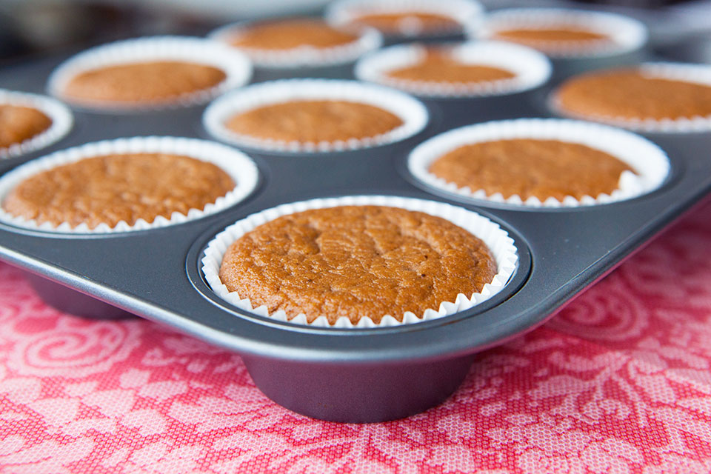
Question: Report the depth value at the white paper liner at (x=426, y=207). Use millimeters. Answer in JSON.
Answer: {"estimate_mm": 240}

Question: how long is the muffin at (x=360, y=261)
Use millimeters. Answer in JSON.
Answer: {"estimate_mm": 67}

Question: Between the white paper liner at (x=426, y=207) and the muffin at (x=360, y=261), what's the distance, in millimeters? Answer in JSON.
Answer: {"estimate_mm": 30}

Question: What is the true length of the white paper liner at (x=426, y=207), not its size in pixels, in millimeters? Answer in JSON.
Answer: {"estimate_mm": 69}

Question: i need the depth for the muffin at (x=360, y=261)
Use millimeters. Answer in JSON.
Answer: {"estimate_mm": 219}

